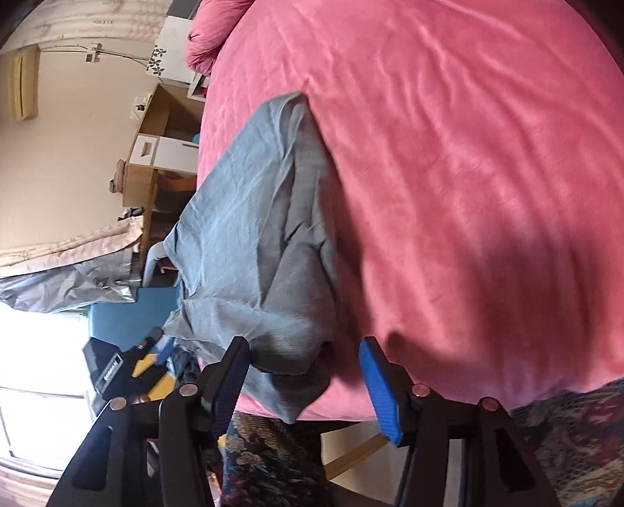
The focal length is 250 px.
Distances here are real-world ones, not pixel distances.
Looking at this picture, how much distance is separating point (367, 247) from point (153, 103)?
2273 mm

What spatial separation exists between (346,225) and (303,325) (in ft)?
0.28

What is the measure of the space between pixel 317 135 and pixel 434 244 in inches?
5.28

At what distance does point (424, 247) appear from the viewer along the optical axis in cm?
13.7

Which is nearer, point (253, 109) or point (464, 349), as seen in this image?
point (464, 349)

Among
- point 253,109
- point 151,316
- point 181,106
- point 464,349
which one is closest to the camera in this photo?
point 464,349

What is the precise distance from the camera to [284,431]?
0.29 meters

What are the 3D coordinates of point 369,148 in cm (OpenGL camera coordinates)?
(4.3, 7.8, -17.0)

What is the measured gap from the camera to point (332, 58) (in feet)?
0.63

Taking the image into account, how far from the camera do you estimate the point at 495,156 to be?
99 millimetres

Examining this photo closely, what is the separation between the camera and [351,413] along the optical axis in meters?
0.17

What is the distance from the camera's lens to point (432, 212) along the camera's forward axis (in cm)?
13.4

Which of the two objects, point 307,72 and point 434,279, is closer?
point 434,279

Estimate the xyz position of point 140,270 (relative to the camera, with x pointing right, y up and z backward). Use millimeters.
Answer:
(-998, -83, -1205)

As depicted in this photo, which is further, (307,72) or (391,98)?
(307,72)

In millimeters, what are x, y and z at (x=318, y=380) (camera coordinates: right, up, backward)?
(4, -78, -141)

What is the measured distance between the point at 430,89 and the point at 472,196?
0.259 ft

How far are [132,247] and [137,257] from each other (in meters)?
0.08

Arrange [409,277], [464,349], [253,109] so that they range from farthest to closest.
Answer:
[253,109]
[409,277]
[464,349]

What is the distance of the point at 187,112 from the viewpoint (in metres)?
1.84

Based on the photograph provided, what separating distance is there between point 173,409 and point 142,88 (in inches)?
94.78

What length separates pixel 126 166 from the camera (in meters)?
1.17

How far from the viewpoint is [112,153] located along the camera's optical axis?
4.881 feet
